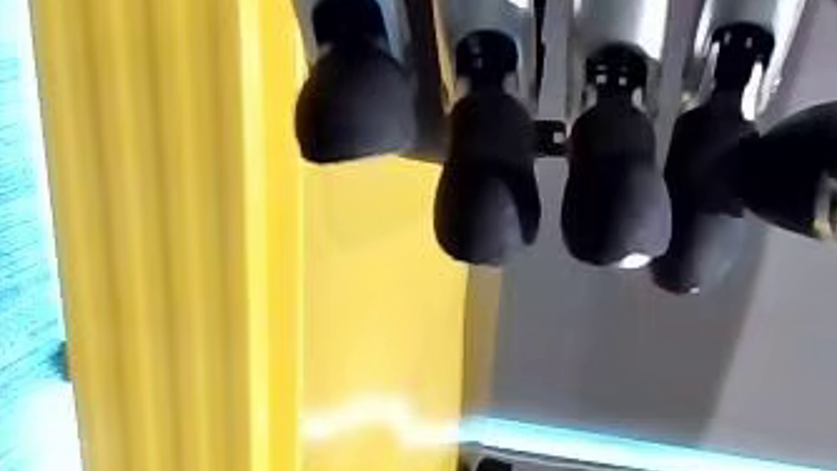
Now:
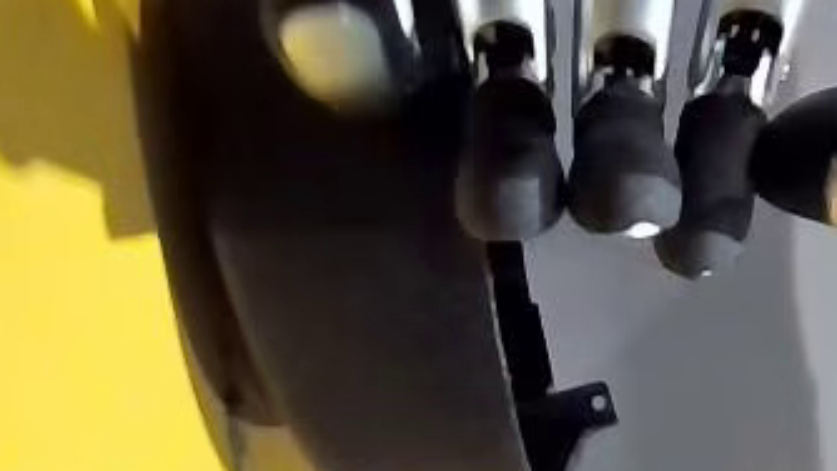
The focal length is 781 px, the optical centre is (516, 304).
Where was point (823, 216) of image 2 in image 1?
on the gripper
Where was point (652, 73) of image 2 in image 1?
on the gripper
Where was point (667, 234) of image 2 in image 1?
on the gripper
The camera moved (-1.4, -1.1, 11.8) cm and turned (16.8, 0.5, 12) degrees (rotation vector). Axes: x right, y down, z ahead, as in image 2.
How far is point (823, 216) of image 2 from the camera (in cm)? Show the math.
In image 1: it moves with the camera, so can't triangulate
Depth by eye ≈ 11.1 cm
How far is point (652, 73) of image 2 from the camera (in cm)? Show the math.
In image 1: it moves with the camera, so can't triangulate
Depth by eye ≈ 12.2 cm
